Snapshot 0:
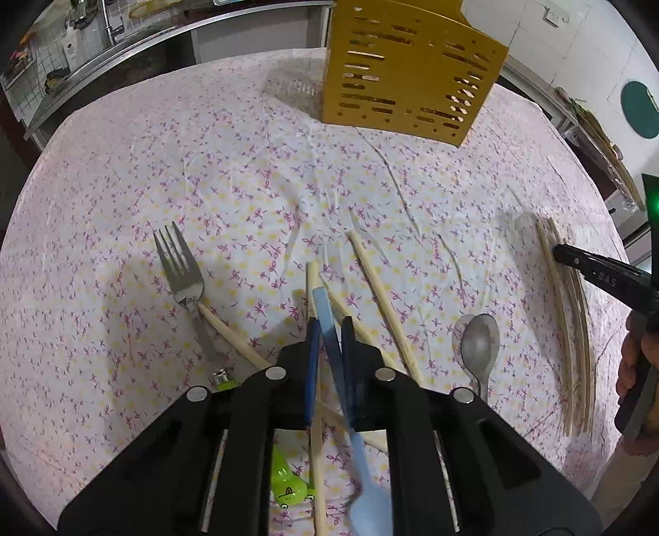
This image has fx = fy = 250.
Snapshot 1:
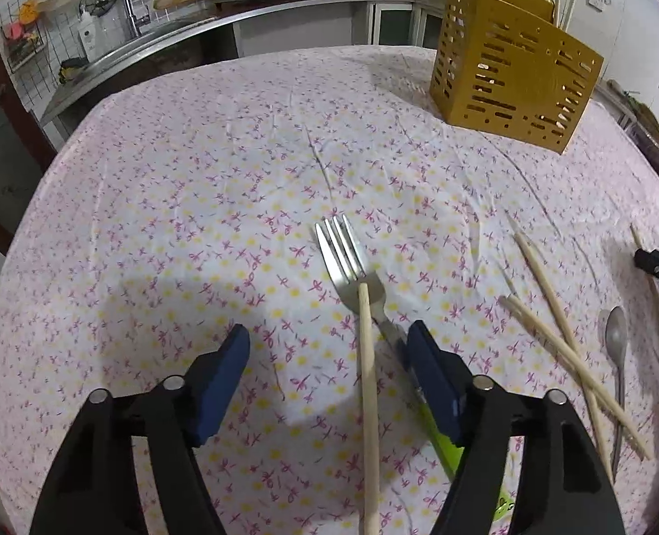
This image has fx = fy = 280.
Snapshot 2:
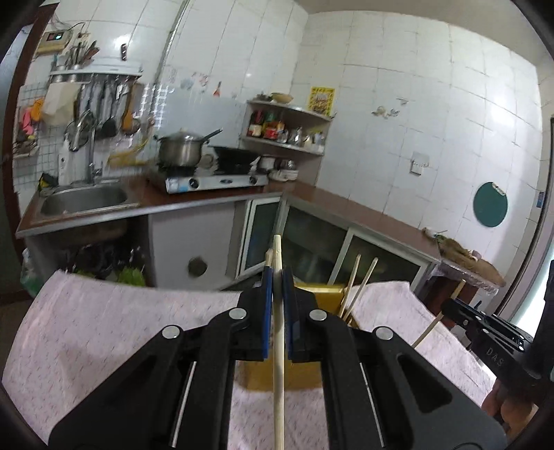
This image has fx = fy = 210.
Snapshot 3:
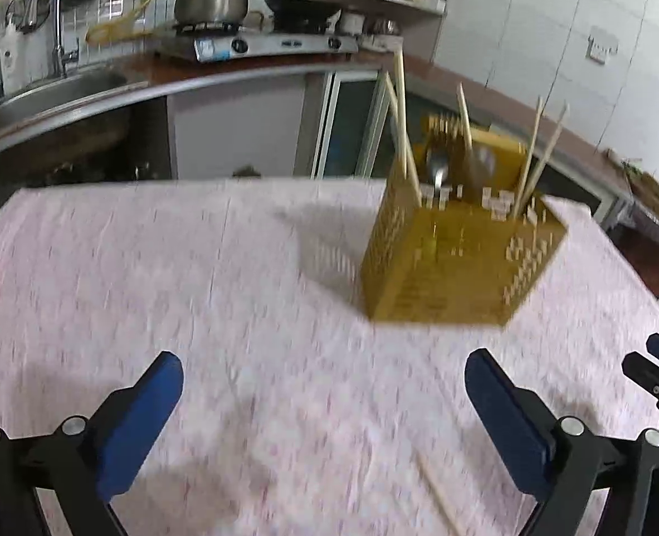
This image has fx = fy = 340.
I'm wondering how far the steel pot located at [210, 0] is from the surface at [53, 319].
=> That's roughly 1.015 m.
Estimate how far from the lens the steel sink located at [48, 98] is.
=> Around 0.618 m.
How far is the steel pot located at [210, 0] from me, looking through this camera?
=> Somewhere near 0.762 m.
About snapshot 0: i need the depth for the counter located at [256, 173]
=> Estimated at 0.178 m.
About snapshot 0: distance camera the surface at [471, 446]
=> About 0.042 m from the camera.
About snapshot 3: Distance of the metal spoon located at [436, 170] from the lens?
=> 0.284 m or so.
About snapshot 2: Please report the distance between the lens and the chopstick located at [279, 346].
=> I'd estimate 0.100 m.
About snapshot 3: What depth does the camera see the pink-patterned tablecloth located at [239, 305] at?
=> Roughly 0.290 m.
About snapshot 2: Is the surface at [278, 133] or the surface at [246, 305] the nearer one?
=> The nearer one is the surface at [246, 305].
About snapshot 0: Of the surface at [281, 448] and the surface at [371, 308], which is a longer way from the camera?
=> It would be the surface at [371, 308].
